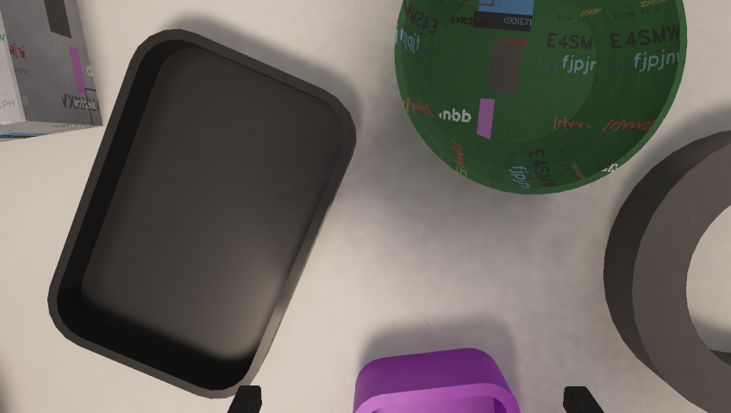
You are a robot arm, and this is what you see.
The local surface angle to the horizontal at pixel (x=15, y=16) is 90°.
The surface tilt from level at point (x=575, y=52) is 0°.
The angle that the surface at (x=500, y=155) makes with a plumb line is 36°.
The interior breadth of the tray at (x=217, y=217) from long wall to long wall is 8.2cm.
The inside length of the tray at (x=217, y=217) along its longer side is 12.5cm.
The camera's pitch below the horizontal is 83°.
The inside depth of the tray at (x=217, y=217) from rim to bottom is 1.6cm.
